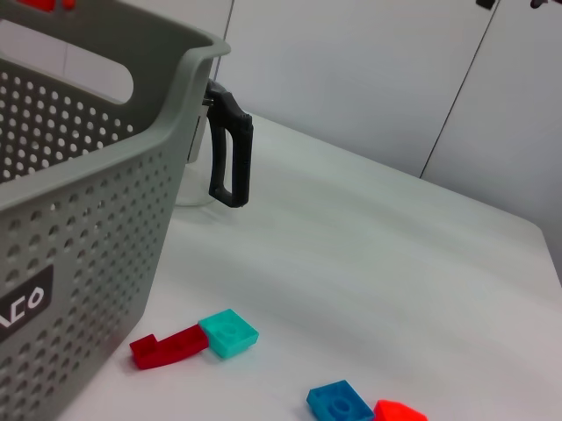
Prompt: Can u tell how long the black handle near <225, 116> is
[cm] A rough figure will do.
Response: Looks like 11 centimetres.

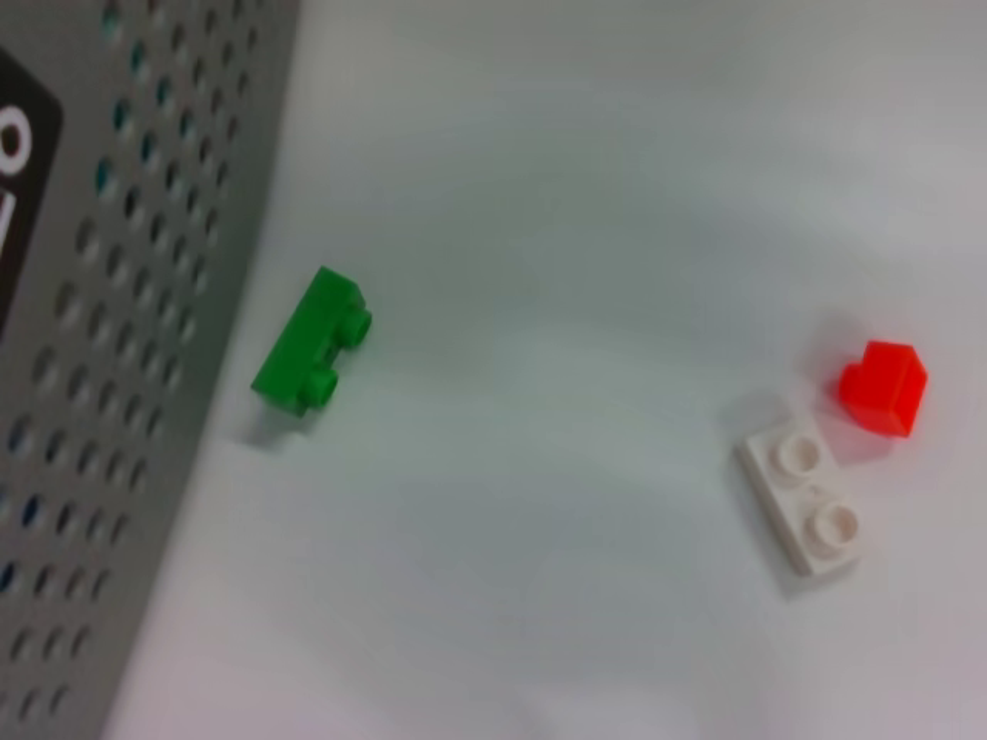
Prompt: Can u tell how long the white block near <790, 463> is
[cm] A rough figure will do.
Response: Looks like 3 centimetres.

